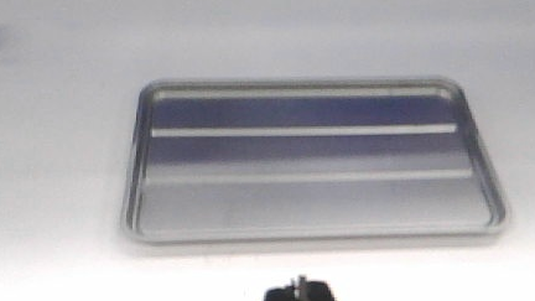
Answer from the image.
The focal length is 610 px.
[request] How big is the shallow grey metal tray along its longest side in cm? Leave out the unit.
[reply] 23.5
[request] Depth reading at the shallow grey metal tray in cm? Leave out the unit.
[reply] 40.4
